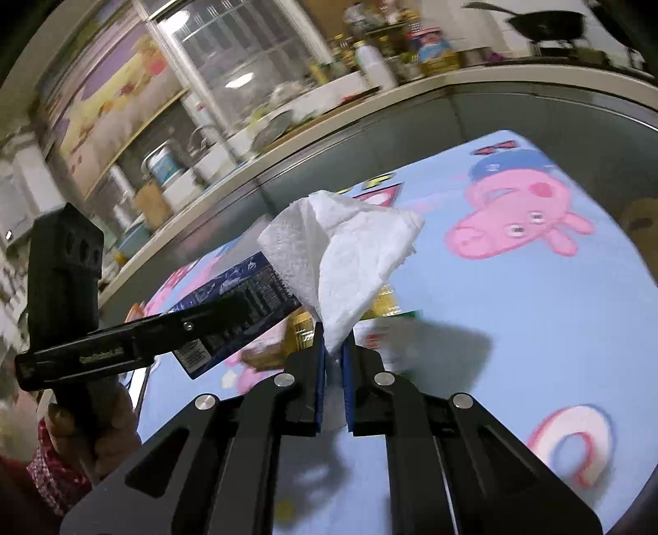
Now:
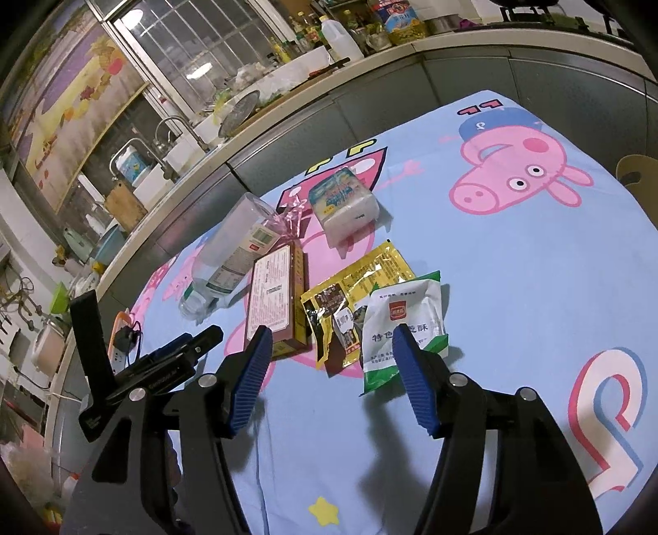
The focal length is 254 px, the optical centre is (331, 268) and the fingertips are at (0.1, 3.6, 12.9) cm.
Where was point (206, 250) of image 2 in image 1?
[224, 260]
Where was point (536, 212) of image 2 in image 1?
[529, 260]
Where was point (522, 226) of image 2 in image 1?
[511, 274]
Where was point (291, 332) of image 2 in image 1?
[280, 348]
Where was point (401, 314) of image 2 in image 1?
[376, 345]
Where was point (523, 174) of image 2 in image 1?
[523, 220]
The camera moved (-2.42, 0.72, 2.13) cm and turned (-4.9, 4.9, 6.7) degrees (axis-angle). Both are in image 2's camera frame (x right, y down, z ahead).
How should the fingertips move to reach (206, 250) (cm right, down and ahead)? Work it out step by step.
Match in image 1: (224, 260)
Lens distortion: too large to triangulate
Depth by eye ≈ 29.8 cm
Right of the camera ≈ -16.2 cm
Down from the camera ≈ -2.4 cm
Offset = (right, down, depth) - fingertips = (-16.2, -2.4, 29.8) - (0.1, 3.6, 12.9) = (-16.3, -6.0, 16.9) cm
Would the fingertips close on that exact spot? no
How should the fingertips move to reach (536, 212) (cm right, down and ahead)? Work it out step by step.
Match in image 1: (529, 260)
Lens distortion: too large to triangulate
Depth by eye ≈ 16.4 cm
Right of the camera ≈ 18.0 cm
Down from the camera ≈ -5.0 cm
Offset = (right, down, depth) - fingertips = (18.0, -5.0, 16.4) - (0.1, 3.6, 12.9) = (17.9, -8.6, 3.5) cm
Would the fingertips close on that exact spot? no
